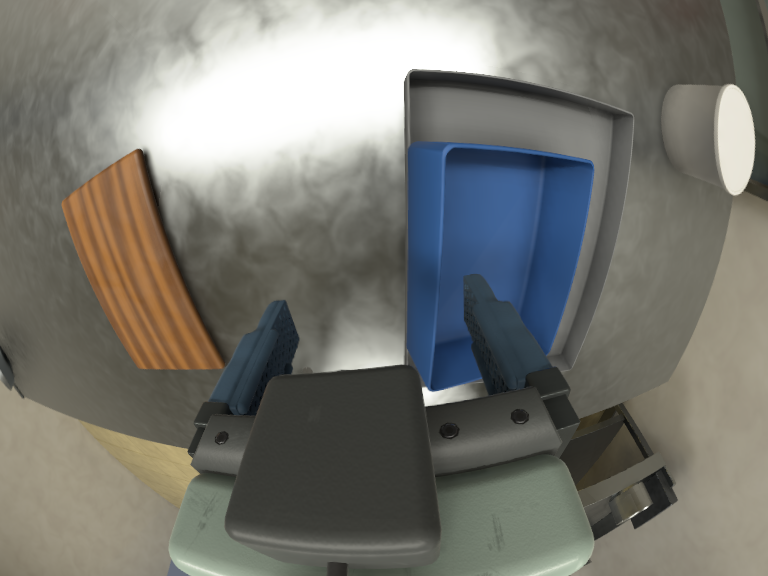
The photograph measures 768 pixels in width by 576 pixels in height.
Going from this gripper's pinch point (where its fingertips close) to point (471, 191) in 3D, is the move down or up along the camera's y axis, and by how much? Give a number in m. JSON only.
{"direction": "up", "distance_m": 0.126}

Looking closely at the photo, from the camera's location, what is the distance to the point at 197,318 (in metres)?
0.434

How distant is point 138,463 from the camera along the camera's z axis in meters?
2.955

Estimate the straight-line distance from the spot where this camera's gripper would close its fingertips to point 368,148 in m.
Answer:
0.254

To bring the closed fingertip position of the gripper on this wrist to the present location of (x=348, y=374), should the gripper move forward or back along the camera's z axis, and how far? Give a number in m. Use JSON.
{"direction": "back", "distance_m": 0.104}

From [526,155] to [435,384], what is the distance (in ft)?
1.033

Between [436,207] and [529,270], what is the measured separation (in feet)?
0.789

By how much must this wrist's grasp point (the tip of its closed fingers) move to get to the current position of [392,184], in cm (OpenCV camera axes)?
(1.5, -14.3, 19.9)

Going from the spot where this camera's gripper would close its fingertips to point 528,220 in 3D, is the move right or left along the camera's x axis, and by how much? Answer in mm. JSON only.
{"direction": "right", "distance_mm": 204}

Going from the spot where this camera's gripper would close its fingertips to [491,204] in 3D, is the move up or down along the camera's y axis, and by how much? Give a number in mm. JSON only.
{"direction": "up", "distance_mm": 116}

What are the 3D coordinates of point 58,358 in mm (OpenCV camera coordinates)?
(-1137, 246, 545)

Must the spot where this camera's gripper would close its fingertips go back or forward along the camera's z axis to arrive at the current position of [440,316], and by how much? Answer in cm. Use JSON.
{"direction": "forward", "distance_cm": 24.4}

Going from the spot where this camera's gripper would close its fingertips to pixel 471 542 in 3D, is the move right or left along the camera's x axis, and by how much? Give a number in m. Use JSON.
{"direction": "right", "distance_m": 0.020}

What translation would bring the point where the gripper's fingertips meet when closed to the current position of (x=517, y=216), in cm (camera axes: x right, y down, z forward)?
(18.3, -10.7, 20.0)

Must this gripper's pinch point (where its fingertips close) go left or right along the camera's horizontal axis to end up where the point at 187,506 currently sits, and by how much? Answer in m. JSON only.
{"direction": "left", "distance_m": 0.043}

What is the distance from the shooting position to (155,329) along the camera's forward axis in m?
0.442

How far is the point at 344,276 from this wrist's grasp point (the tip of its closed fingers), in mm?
267

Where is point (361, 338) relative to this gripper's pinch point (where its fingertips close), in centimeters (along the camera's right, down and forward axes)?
(-3.2, 7.1, 31.5)

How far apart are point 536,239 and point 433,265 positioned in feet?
0.684

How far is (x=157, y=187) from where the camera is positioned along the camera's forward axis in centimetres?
33.8
